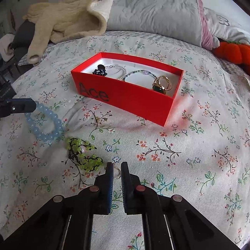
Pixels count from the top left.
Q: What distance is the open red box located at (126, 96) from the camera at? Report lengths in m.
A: 0.165 metres.
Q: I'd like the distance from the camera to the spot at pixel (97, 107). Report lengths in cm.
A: 19.7 centimetres.
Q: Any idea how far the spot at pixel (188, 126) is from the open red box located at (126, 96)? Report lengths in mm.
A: 104 millimetres.
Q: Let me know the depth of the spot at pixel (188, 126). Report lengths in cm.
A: 16.5 centimetres.
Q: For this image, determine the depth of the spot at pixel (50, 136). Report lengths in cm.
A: 17.3 centimetres.
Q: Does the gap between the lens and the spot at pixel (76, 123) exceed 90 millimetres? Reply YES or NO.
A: YES.
